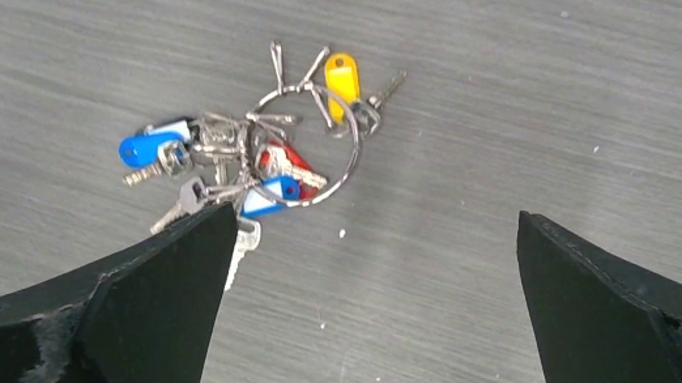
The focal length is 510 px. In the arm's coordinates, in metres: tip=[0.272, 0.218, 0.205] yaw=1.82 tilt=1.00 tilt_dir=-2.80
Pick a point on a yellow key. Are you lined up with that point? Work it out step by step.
Yellow key: at (341, 66)
Spot straight below the gripper: (419, 224)
Error right in the image ≈ -0.052 m
Error up in the image ≈ 0.107 m
Image right, in the arm's axes = (cos(yaw), sin(yaw)) = (cos(1.82), sin(1.82)) = (-0.247, 0.969)
Image up, in the arm's axes = (-sin(yaw), cos(yaw)) = (-0.969, -0.247)
Move = error right · image right + error up · image up = -0.052 · (-0.247, 0.969) + 0.107 · (-0.969, -0.247) = (-0.091, -0.077) m
Goal = tip + move = (0.272, 0.218) + (-0.091, -0.077) = (0.181, 0.141) m
Distance to move = √((-0.091)² + (-0.077)²) = 0.119 m
Lined up (within 0.02 m)? 0.119 ≥ 0.02, so no
